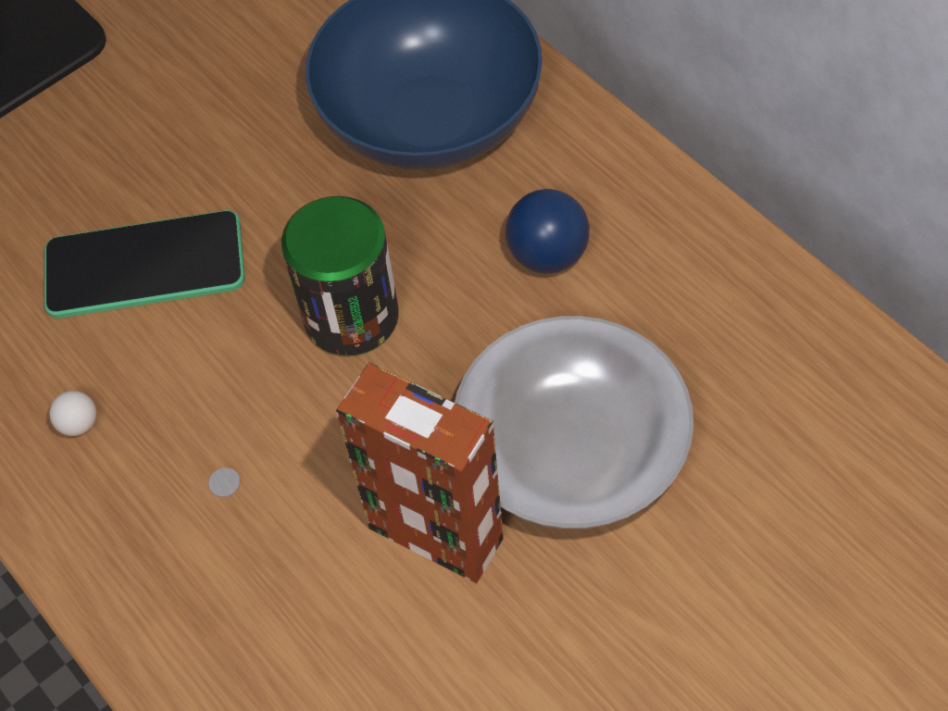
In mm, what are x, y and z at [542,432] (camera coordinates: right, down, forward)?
(50, 56, 1050)

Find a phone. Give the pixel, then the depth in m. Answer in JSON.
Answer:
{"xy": [143, 264], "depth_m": 1.141}

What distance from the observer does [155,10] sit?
1.29 meters

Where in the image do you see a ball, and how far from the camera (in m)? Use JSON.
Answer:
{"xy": [547, 230], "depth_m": 1.074}

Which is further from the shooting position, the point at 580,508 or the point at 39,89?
the point at 39,89

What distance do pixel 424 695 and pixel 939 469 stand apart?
1.300 ft

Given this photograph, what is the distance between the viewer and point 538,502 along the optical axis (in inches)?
39.97

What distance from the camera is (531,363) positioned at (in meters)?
1.06

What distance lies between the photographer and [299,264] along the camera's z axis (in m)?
1.01

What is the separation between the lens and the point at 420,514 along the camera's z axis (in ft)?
3.09

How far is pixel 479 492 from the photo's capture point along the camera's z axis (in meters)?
0.90

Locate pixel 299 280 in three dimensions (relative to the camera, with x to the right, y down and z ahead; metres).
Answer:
(-0.123, -0.053, 1.020)

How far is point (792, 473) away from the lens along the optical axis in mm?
1027

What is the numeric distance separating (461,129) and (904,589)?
511mm

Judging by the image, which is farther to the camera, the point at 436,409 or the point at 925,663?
the point at 925,663

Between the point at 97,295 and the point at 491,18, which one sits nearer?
the point at 97,295

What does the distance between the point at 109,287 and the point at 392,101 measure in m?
0.28

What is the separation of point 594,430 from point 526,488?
2.70 inches

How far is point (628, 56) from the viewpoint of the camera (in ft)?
5.18
